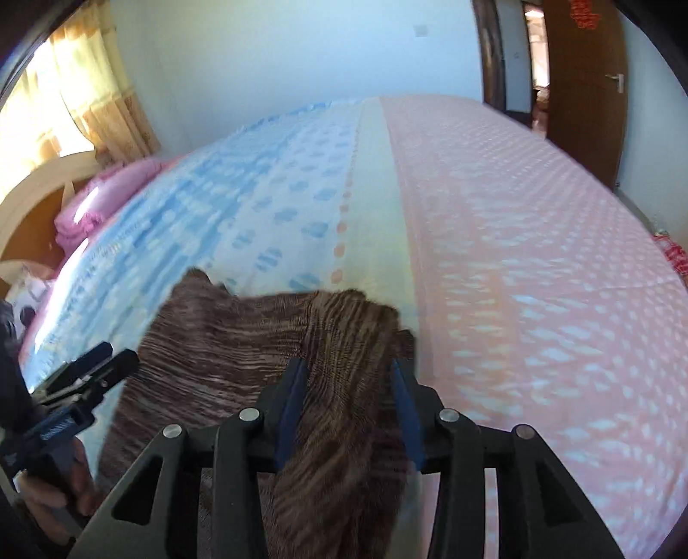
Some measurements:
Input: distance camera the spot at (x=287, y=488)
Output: 100 mm.
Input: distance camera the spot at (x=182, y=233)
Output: 359 mm.
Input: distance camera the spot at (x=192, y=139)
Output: 1734 mm.
